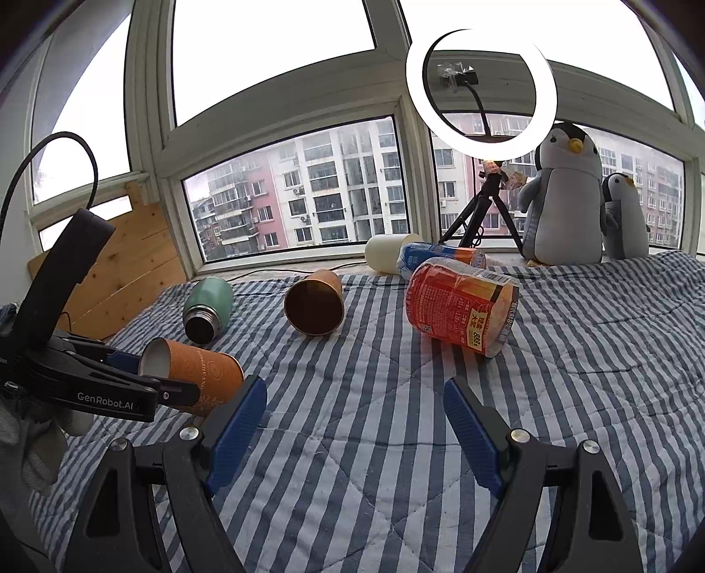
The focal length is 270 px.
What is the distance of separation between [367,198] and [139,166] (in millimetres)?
702

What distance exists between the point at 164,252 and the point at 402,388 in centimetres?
76.5

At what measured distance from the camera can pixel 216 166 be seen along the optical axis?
619 mm

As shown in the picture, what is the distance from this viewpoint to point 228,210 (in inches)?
26.95

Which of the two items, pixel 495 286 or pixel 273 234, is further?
pixel 273 234

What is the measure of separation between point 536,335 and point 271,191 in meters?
0.65

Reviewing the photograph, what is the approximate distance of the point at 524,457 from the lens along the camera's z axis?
59mm

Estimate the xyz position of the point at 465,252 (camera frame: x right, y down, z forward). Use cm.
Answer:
(14.9, -7.1, 33.6)

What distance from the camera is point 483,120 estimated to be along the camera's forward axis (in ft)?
1.06

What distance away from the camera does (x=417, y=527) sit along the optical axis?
0.12 m

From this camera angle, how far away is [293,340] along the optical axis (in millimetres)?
337

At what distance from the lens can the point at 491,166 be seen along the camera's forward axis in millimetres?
360

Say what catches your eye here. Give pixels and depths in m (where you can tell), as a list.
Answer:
- striped quilt (353,419): 0.216 m
- ring light tripod (483,211)

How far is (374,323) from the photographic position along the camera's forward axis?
13.58 inches

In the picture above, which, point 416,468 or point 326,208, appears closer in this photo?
point 416,468

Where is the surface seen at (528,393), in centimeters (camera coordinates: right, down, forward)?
(15.5, 7.8, 19.5)

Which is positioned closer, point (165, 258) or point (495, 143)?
point (495, 143)

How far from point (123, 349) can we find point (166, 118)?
0.65 metres
